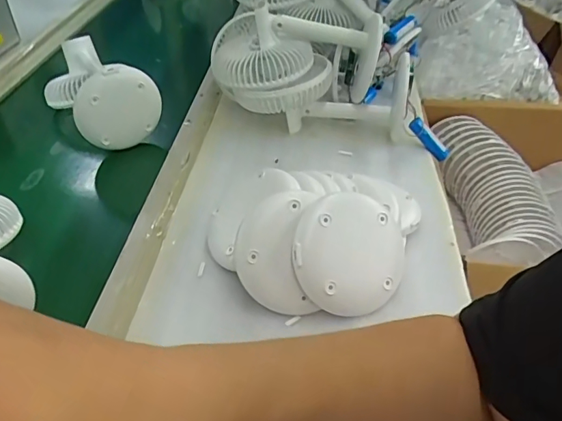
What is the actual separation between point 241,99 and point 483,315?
426mm

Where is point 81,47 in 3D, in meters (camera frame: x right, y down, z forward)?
(-0.282, -0.231, 0.676)

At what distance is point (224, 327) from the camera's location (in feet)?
1.380

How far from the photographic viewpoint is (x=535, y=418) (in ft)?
0.891

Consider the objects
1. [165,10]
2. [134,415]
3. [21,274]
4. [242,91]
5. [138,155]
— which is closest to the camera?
[134,415]

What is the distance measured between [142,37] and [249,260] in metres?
1.179

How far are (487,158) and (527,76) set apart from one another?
183 millimetres

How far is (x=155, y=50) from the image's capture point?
1.441m

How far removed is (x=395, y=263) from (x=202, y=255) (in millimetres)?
185

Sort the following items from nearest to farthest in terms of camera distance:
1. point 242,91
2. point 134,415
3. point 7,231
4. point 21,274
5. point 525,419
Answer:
point 134,415
point 525,419
point 21,274
point 7,231
point 242,91

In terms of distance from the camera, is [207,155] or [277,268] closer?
[277,268]

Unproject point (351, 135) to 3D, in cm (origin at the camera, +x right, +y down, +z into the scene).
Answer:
(9.9, -10.6, 67.8)

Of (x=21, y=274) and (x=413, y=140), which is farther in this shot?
(x=413, y=140)

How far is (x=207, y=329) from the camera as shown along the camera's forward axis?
0.421 metres

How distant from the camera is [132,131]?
2.058 ft

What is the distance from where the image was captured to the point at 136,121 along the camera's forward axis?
626 millimetres

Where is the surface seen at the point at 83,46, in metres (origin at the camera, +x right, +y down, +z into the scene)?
(-0.278, -0.231, 0.674)

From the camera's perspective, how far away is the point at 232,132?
0.655m

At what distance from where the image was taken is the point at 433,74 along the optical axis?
760 mm

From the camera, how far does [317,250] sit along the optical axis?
405mm

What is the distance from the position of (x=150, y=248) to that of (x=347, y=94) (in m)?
0.353

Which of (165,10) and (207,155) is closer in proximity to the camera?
(207,155)

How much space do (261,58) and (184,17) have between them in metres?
0.895
